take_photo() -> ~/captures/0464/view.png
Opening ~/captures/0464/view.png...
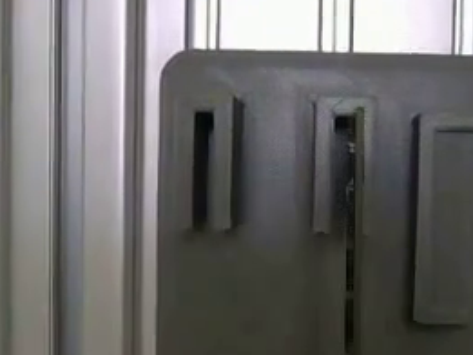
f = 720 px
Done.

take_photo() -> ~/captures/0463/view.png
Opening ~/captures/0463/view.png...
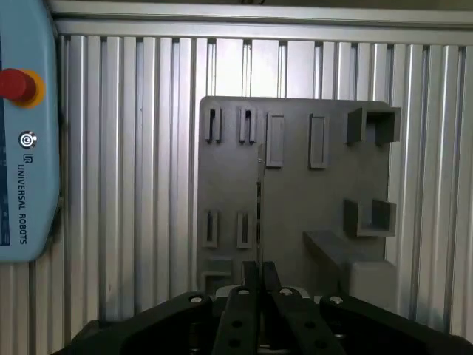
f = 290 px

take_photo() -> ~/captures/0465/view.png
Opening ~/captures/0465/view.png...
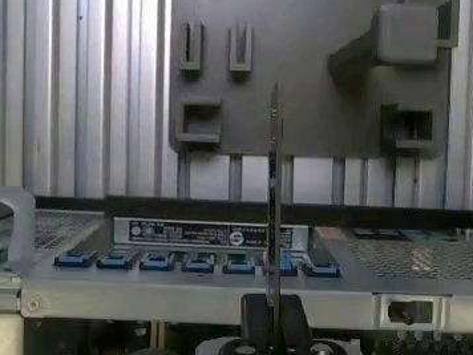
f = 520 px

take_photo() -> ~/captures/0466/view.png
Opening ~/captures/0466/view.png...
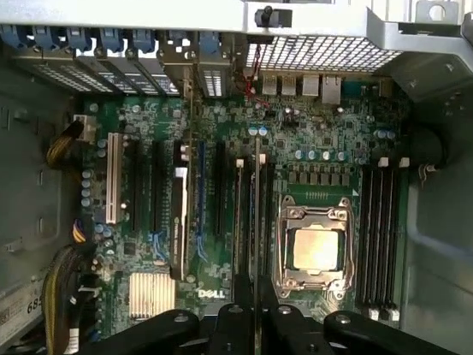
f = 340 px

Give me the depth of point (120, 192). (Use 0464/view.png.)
It's 21.6 centimeters away.
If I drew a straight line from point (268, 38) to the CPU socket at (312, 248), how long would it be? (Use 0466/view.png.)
roughly 21.0 centimeters
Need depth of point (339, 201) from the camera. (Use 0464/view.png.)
I'd say 19.9 centimeters.
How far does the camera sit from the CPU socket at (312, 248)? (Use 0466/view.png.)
The CPU socket at (312, 248) sits about 32.8 centimeters away.
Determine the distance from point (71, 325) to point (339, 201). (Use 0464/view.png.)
Roughly 9.0 centimeters in a straight line.
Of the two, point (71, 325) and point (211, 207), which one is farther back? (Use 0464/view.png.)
I'd go with point (71, 325).
